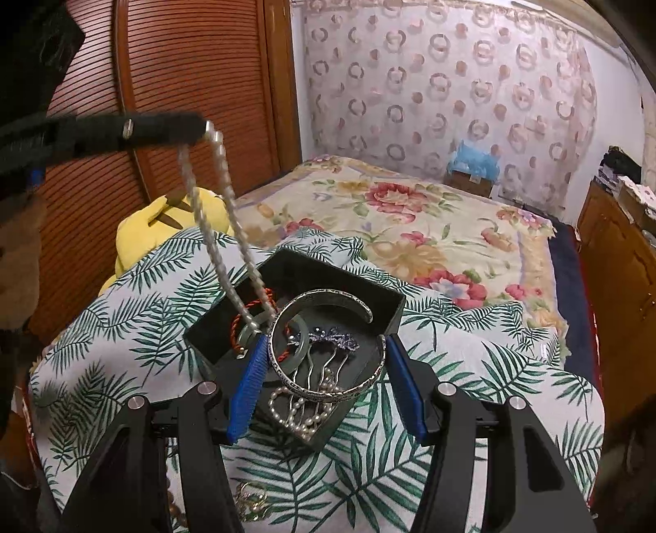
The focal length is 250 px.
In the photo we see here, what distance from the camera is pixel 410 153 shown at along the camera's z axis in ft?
5.647

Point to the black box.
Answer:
[390,304]

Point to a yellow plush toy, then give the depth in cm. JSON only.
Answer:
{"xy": [160, 222], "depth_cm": 58.2}

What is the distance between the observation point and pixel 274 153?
3.949 feet

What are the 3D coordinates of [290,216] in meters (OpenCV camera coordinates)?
(-0.136, -0.224, 0.917)

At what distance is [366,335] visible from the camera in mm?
216

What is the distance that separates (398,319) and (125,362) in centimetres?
29.6

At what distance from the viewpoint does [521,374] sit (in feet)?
0.554

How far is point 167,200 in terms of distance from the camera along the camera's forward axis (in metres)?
0.582

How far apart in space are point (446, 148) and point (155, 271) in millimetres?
1929

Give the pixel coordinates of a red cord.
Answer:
(246, 324)

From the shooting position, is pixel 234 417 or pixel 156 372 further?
pixel 156 372

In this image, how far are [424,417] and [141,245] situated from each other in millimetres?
670

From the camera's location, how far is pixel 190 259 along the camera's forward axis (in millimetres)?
336

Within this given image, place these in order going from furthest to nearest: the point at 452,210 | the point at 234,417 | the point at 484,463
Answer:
1. the point at 452,210
2. the point at 484,463
3. the point at 234,417

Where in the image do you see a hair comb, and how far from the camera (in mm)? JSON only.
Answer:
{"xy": [335, 339], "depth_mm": 207}

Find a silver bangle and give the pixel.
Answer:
[328, 390]

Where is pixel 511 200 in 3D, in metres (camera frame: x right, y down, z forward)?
(1.382, -0.570, 1.465)

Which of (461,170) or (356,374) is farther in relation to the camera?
(461,170)

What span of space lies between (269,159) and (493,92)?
5.150ft

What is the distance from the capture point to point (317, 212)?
946 mm

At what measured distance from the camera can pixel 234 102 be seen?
859mm
